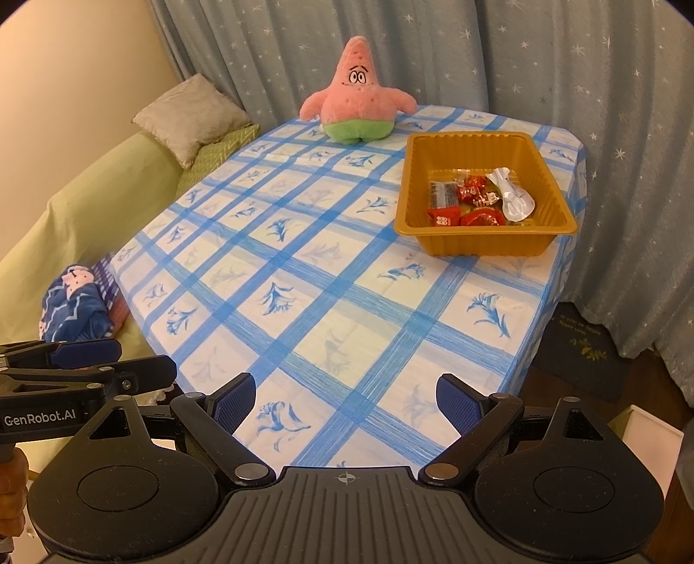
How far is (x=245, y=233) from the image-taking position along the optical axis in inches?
21.39

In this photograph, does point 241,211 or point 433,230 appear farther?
point 241,211

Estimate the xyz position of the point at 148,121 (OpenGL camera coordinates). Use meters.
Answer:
(-0.924, 0.835, -1.136)

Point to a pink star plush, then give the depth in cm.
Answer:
(358, 113), 59.1 cm

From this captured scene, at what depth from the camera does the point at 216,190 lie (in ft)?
2.286

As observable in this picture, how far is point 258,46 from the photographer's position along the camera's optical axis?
986mm

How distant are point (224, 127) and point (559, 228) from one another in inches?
57.98

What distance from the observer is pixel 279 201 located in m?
0.586

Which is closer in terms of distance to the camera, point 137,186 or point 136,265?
point 136,265

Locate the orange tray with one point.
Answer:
(482, 243)

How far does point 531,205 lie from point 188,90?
5.222 feet

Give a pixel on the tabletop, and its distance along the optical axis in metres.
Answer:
(330, 304), 0.395 metres

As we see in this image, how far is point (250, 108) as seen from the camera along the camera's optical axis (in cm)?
131.5

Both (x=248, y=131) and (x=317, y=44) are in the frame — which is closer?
(x=317, y=44)

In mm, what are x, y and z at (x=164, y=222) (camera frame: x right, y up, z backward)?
(-432, 184, -669)

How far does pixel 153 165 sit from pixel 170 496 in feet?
5.319

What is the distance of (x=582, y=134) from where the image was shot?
0.578 metres

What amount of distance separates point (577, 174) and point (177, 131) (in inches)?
58.73

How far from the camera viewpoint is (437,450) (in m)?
0.255

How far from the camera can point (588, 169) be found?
2.074 feet

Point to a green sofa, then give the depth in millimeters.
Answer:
(87, 208), 1058 millimeters

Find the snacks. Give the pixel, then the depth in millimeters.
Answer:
[477, 202], 426 millimeters
